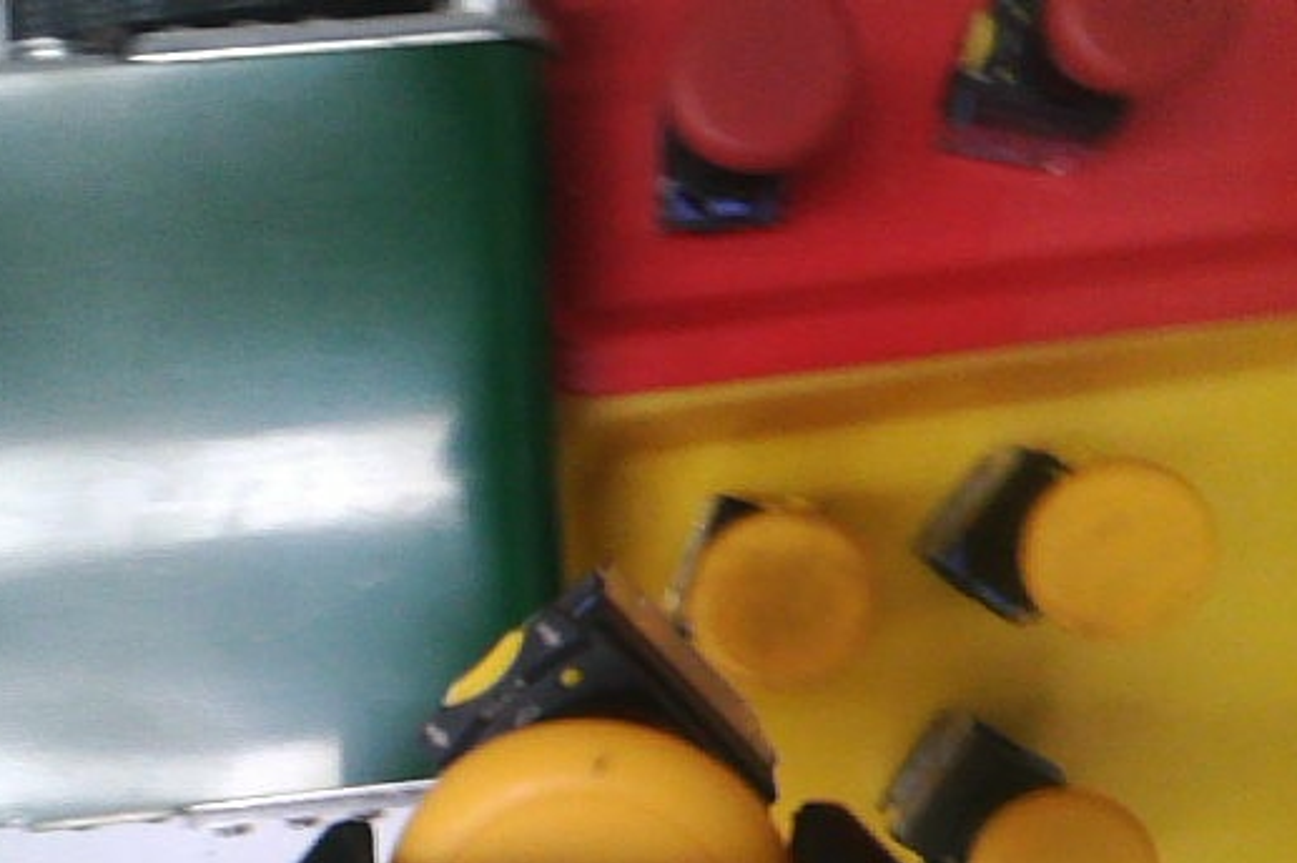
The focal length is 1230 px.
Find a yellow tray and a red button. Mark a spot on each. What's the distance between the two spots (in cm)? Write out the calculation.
Yellow tray: pixel (1233, 726), depth: about 32.8 cm
Red button: pixel (761, 89), depth: about 23.8 cm
Difference in the image plane: about 19.1 cm
Depth difference = 32.8 - 23.8 = 9.0 cm
Distance = sqrt(difference in the image plane^2 + depth difference^2) = sqrt(19.1^2 + 9.0^2) = 21.1 cm
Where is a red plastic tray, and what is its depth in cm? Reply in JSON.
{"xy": [1233, 201], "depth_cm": 31.5}
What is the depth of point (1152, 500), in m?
0.25
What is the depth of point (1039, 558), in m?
0.25
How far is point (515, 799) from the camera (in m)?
0.10
